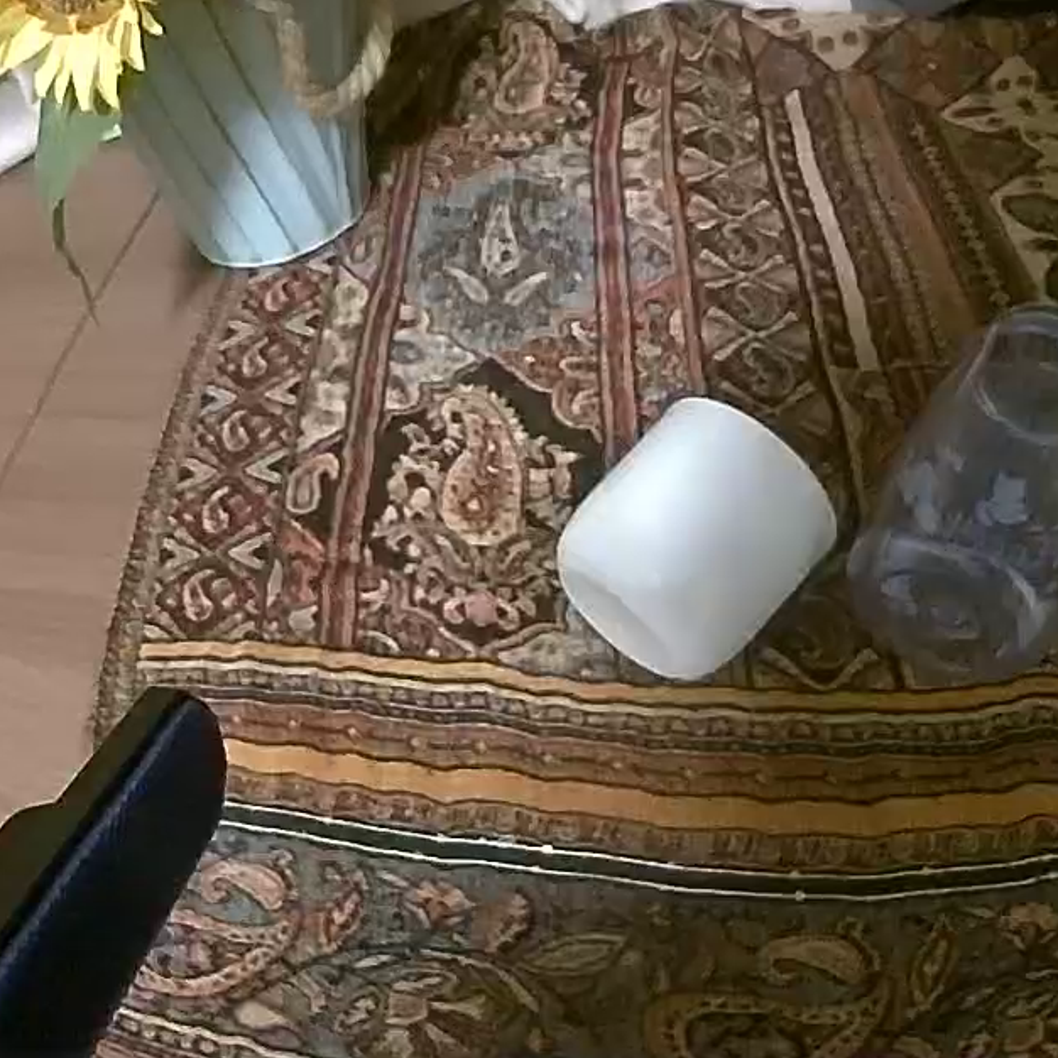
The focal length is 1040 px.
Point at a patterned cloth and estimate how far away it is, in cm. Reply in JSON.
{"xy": [590, 1050], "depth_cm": 24.6}
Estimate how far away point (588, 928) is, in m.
0.271
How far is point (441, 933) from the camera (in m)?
0.271
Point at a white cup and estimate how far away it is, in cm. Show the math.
Pixel: (712, 516)
Opposite edges: (607, 639), (781, 441)
Apparent size = √((781 − 607)² + (639 − 441)²) = 264 px
Real size ≈ 7.8 cm
Distance from the camera = focal length × real size ÷ apparent size = 1040 × 7.8 ÷ 264 = 30.7 cm
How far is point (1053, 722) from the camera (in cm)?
30.1
